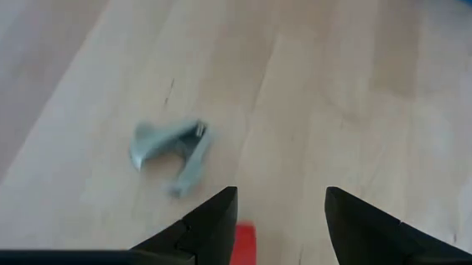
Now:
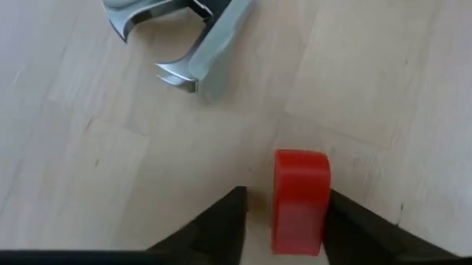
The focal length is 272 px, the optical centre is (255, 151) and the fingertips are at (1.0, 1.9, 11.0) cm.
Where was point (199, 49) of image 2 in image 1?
[183, 173]
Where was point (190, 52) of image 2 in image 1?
[178, 174]
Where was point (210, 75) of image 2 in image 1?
[190, 186]
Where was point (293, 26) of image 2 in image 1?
[230, 153]
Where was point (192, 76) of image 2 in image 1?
[179, 187]
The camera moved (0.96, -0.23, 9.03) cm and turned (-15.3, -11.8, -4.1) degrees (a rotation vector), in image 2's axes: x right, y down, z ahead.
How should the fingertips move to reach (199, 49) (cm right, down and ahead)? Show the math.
Same point in image 1: (183, 173)
Lens distortion: small
Without the rotation = (183, 173) rotated by (15.3, 11.8, 4.1) degrees = (241, 97)
Parallax in y = 97 - 49 = 48 px
Pixels from centre = 97 - 151 = -54 px
Depth = (focal length * move down - pixels from centre * move ahead) / parallax = (272 * (-0.23) - (-54) * 9.03) / 48 = (-62.56 - (-487.62)) / 48 = 425.06 / 48 = 8.9 cm
Right of the camera = (x - centre x) * depth / focal length = (199 - 255) * 8.9 / 272 = -1.8 cm
Down from the camera = (y - centre y) * depth / focal length = (49 - 151) * 8.9 / 272 = -3.3 cm
From the fingertips = (right, down, depth) - fingertips = (-1.8, -3.3, 8.9) - (1.0, 1.9, 11.0) = (-2.8, -5.2, -2.1) cm
Between the fingers? no
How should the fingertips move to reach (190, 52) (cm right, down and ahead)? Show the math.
Same point in image 1: (178, 174)
Lens distortion: small
Without the rotation = (178, 174) rotated by (15.3, 11.8, 4.1) degrees = (237, 98)
Parallax in x = 237 - 190 = 47 px
Pixels from centre = 237 - 255 = -18 px
Depth = (focal length * move right - pixels from centre * move ahead) / parallax = (272 * 0.96 - (-18) * 9.03) / 47 = (261.12 - (-162.54)) / 47 = 423.66 / 47 = 9.0 cm
Right of the camera = (x - centre x) * depth / focal length = (190 - 255) * 9.0 / 272 = -2.2 cm
Down from the camera = (y - centre y) * depth / focal length = (52 - 151) * 9.0 / 272 = -3.3 cm
From the fingertips = (right, down, depth) - fingertips = (-2.2, -3.3, 9.0) - (1.0, 1.9, 11.0) = (-3.2, -5.2, -2.0) cm
Between the fingers? no
